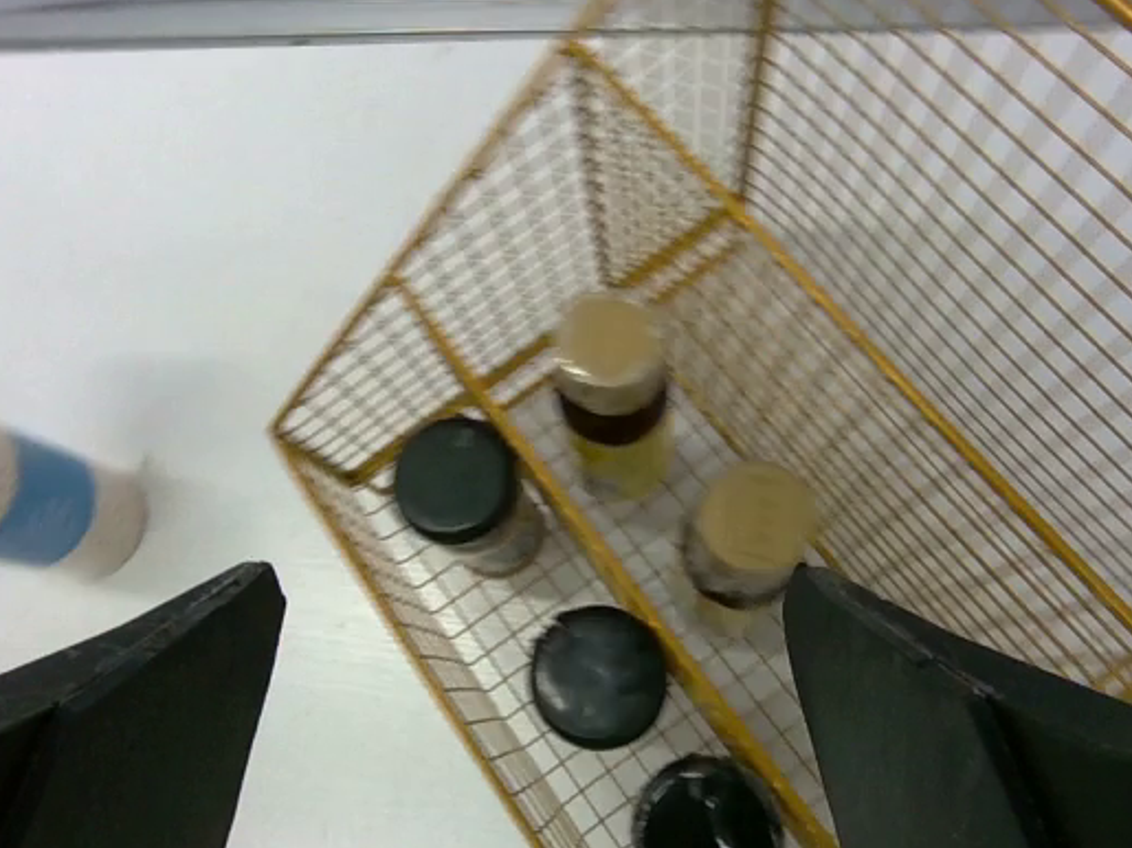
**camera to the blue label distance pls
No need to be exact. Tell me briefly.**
0.37m from the camera.

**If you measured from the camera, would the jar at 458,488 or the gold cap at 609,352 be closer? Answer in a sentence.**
The closer one is the gold cap.

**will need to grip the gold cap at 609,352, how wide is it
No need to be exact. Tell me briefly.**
Roughly 0.03m.

